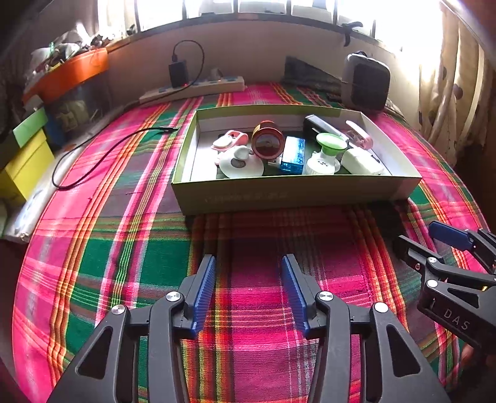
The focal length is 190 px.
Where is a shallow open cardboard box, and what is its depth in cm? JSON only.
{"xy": [294, 192], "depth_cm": 14.0}
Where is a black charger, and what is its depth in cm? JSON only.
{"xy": [178, 73], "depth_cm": 34.1}
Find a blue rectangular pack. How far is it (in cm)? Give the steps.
Pixel: (293, 154)
Endpoints: (282, 154), (304, 158)
Apparent size = sqrt((304 - 282)**2 + (158 - 154)**2) = 22 px
Real size ~ 2.2 cm
Distance = focal length * real size / apparent size = 190 * 2.2 / 22 = 19.0 cm
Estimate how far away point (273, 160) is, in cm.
17.9
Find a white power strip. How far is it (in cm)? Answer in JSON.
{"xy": [192, 88], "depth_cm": 36.0}
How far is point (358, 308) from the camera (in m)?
0.069
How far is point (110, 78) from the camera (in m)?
0.360
